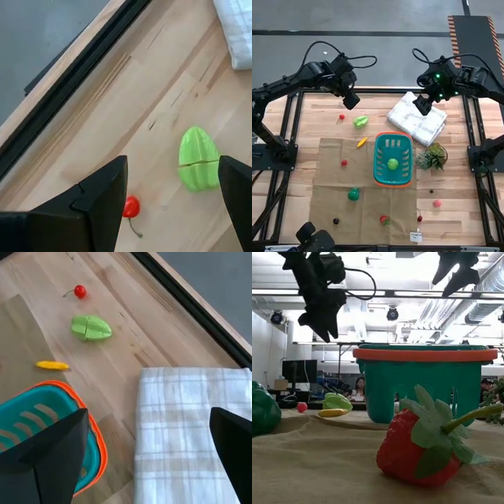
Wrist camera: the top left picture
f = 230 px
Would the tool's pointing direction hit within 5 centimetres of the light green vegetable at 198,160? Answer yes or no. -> No.
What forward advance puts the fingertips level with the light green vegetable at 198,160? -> ~13.6 centimetres.
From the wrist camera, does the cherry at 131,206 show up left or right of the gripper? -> Left.
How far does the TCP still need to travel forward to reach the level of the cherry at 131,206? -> ~13.4 centimetres.
